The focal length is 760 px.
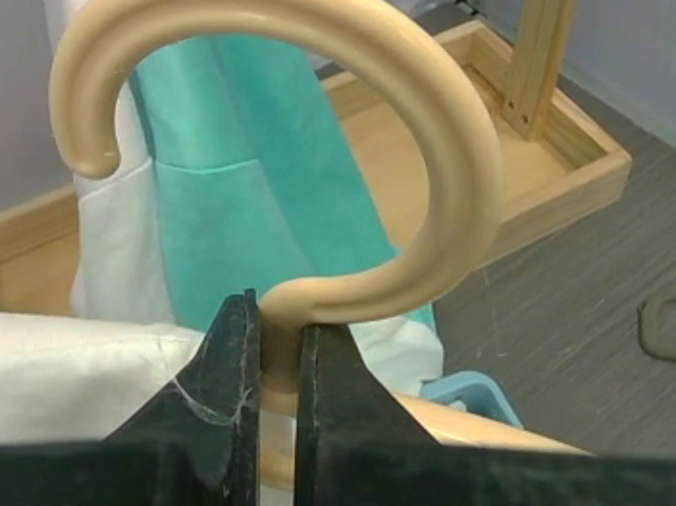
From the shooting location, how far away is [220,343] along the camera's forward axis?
0.384 ft

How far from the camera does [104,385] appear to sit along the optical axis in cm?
15.7

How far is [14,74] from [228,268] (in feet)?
1.551

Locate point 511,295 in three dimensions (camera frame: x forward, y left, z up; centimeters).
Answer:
(64.5, -14.4, -3.5)

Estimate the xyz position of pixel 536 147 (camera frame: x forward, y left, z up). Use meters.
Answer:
(0.736, -0.189, 0.102)

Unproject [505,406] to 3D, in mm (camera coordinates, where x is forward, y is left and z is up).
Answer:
(493, -106, -98)

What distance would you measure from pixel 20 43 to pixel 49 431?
560 millimetres

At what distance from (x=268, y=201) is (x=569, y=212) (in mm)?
447

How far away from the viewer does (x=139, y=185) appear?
0.841 ft

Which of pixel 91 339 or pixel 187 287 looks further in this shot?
pixel 187 287

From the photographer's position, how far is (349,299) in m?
0.118

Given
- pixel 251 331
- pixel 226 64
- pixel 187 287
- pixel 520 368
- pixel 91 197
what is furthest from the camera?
pixel 520 368

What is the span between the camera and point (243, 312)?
13.5 centimetres

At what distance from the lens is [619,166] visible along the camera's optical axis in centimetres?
65.8

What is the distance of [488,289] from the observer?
0.650 metres

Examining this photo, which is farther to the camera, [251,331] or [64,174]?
[64,174]

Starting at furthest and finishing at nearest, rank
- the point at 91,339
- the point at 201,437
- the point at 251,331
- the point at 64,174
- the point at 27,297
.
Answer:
the point at 64,174
the point at 27,297
the point at 91,339
the point at 251,331
the point at 201,437

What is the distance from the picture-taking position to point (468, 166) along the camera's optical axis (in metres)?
0.097

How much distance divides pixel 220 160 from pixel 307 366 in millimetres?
163

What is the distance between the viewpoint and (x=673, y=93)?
2.550ft

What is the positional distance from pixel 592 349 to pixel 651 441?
0.268ft

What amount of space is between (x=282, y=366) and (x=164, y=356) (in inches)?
2.04

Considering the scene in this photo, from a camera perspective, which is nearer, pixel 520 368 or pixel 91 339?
pixel 91 339
